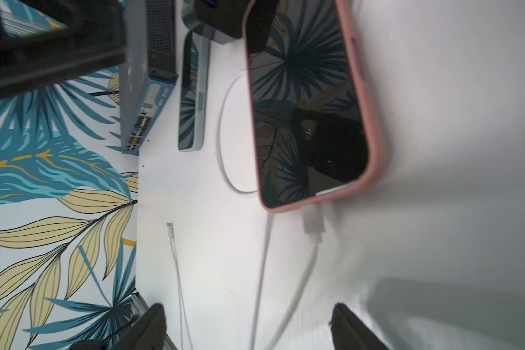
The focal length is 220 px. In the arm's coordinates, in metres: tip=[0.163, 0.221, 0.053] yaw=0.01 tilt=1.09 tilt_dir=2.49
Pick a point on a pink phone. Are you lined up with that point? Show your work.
Pink phone: at (320, 146)
Where the gripper would land if it went straight down: (318, 295)
Error right in the picture: about 0.016 m
Error up in the picture: about 0.071 m
Picture right, in the arm's axes = (cos(yaw), sin(yaw)) = (cos(0.01), sin(0.01)) = (1.000, 0.010)
Picture up, in the arm's axes = (-sin(yaw), cos(yaw)) = (-0.010, 1.000)
Move = error right * picture right + error up * picture up = 0.016 * (1.000, 0.010) + 0.071 * (-0.010, 1.000) = (0.015, 0.071) m
Target = tip + move = (0.163, 0.221) + (0.015, 0.071) = (0.178, 0.292) m
Distance to move = sqrt(0.015^2 + 0.071^2) = 0.073 m
Lined up (within 0.02 m)? 0.073 >= 0.02, so no
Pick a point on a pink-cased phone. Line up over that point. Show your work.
Pink-cased phone: at (377, 144)
Where the gripper would land if it went straight down: (318, 295)
Error right in the picture: about 0.043 m
Error up in the picture: about 0.066 m
Picture right, in the arm's axes = (cos(yaw), sin(yaw)) = (cos(0.01), sin(0.01)) = (1.000, 0.010)
Picture up, in the arm's axes = (-sin(yaw), cos(yaw)) = (-0.010, 1.000)
Move = error right * picture right + error up * picture up = 0.043 * (1.000, 0.010) + 0.066 * (-0.010, 1.000) = (0.042, 0.066) m
Target = tip + move = (0.163, 0.221) + (0.042, 0.066) = (0.205, 0.287) m
Distance to move = sqrt(0.042^2 + 0.066^2) = 0.078 m
Already lined up (within 0.02 m)? 0.078 >= 0.02, so no
